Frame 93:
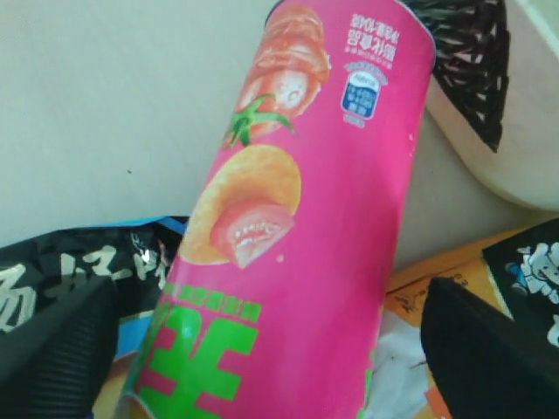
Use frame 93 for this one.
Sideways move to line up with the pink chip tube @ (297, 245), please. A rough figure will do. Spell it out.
right by five millimetres

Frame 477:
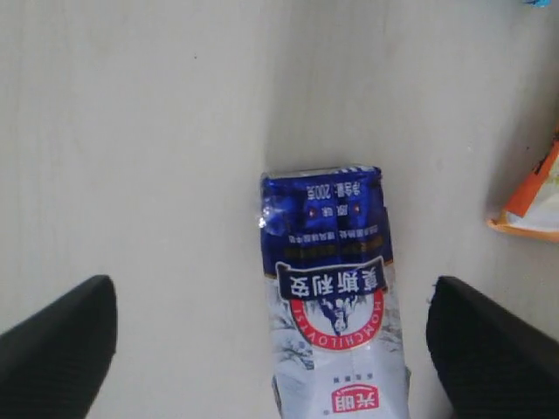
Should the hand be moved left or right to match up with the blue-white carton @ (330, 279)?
right

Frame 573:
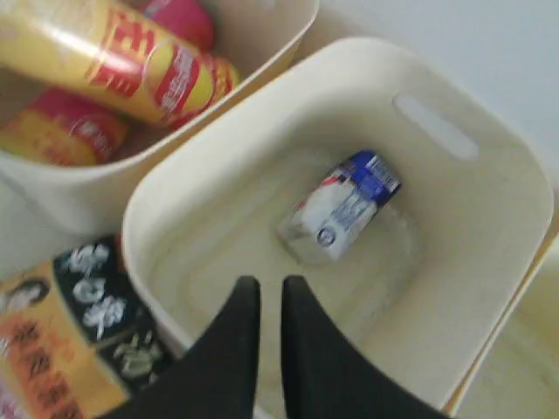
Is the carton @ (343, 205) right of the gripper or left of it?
right

